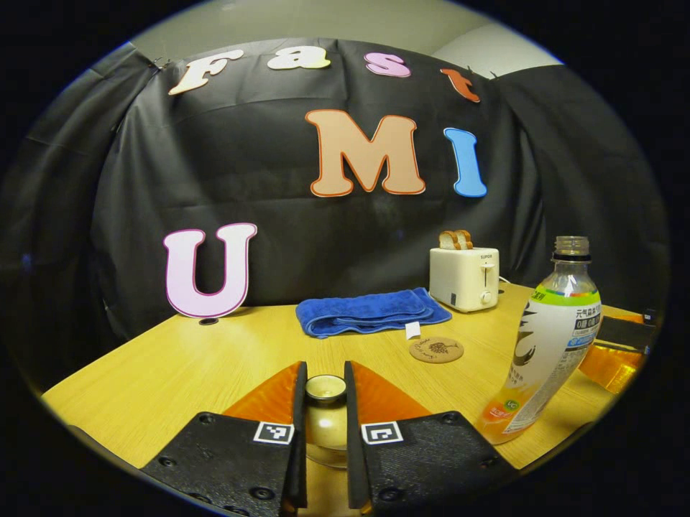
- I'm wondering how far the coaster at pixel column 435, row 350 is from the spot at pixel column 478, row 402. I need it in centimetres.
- I get 14.2 centimetres.
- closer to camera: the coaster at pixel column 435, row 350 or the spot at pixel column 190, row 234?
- The closer one is the coaster at pixel column 435, row 350.
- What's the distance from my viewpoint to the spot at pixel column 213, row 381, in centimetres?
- Looks like 23.2 centimetres.
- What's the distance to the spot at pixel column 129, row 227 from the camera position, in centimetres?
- Approximately 45.2 centimetres.
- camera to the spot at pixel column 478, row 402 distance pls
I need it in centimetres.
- Roughly 17.1 centimetres from the viewpoint.
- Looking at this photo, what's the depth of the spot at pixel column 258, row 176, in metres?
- The depth is 0.593 metres.
